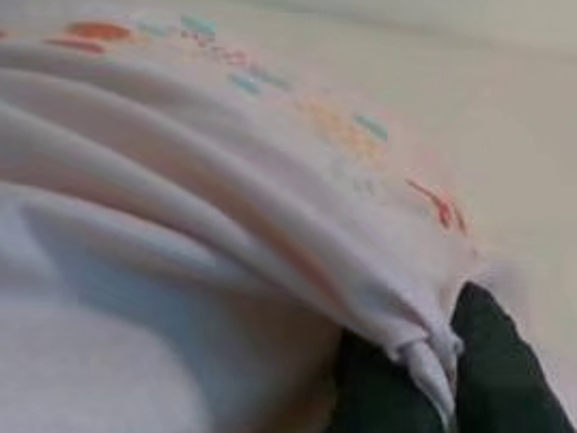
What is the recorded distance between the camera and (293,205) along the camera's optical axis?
9.6cm

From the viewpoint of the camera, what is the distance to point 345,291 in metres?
0.088

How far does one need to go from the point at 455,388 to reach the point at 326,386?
1.8 cm

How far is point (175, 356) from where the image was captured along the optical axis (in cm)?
9.8

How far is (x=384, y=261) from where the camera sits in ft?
0.288

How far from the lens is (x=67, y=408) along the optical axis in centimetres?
9.1

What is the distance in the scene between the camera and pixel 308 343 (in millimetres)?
96

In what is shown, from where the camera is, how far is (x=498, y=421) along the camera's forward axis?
74mm

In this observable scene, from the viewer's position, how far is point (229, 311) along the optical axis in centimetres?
10.0

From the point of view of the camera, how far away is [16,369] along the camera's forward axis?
0.093 metres

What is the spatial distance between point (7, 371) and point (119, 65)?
0.252 ft

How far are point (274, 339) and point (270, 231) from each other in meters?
0.012

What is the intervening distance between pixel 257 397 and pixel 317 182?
0.025 meters

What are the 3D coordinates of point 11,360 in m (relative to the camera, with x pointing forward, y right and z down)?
(0.093, -0.028, 0.015)

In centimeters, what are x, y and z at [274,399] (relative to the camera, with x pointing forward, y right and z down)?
(9.5, -0.1, 2.0)

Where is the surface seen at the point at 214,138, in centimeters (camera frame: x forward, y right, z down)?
(11.8, -1.0, -1.0)
